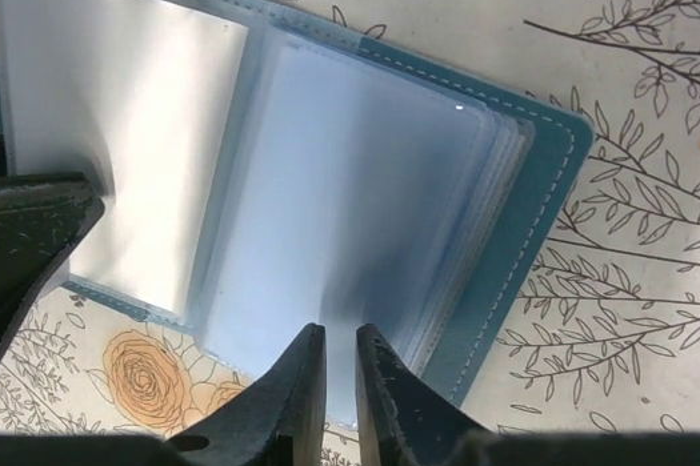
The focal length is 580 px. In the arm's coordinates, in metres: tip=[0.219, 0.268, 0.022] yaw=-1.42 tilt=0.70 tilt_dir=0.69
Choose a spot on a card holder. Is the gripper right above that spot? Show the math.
Card holder: at (363, 172)
Where the gripper would land: (353, 324)
Gap right in the image ≈ 0.003 m
Gap up in the image ≈ 0.042 m
Image right, in the arm's axes = (cos(yaw), sin(yaw)) = (cos(-1.42), sin(-1.42)) = (0.150, -0.989)
Image up, in the arm's axes = (-sin(yaw), cos(yaw)) = (0.989, 0.150)
Move = gap right * image right + gap up * image up = 0.003 * (0.150, -0.989) + 0.042 * (0.989, 0.150) = (0.042, 0.003) m
New position = tip + move = (0.219, 0.268) + (0.042, 0.003) = (0.261, 0.271) m
Distance to move = sqrt(0.042^2 + 0.003^2) = 0.042 m
Lined up (within 0.02 m)? 0.042 >= 0.02, so no
